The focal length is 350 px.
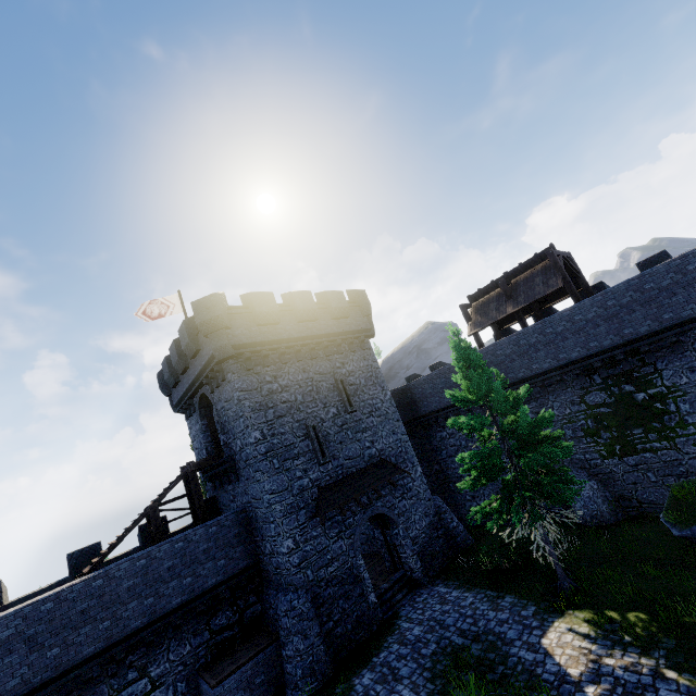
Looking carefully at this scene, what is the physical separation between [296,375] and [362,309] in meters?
7.11

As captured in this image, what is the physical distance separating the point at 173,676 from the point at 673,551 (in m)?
20.3

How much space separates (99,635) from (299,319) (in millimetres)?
15575

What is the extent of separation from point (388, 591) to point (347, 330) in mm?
14249

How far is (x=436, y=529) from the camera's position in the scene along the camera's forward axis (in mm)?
20203

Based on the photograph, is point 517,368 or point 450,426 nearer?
point 450,426

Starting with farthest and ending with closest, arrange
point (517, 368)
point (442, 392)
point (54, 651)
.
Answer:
point (442, 392) > point (517, 368) > point (54, 651)

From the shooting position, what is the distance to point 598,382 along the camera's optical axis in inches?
695

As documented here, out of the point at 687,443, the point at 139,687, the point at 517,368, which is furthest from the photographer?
the point at 517,368

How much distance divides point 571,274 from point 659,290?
5.67 metres

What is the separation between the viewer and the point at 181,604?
1474 centimetres

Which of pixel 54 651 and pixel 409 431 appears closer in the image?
pixel 54 651

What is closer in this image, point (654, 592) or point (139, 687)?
point (654, 592)

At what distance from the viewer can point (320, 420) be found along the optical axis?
1873cm

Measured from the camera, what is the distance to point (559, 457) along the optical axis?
11914 mm

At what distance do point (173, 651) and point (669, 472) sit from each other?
75.9 ft

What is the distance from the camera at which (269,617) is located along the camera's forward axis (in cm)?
1569

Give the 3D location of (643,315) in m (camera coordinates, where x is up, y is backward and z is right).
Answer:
(1.44, -15.65, 13.28)

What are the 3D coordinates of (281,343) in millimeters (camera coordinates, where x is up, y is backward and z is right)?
(265, -18844, -3622)

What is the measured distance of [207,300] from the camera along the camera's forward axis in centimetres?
1702

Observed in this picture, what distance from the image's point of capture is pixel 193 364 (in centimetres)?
1977

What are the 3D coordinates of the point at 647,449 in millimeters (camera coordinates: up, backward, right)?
(-4821, -16500, 14205)

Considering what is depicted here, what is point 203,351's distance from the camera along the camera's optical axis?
1814 centimetres
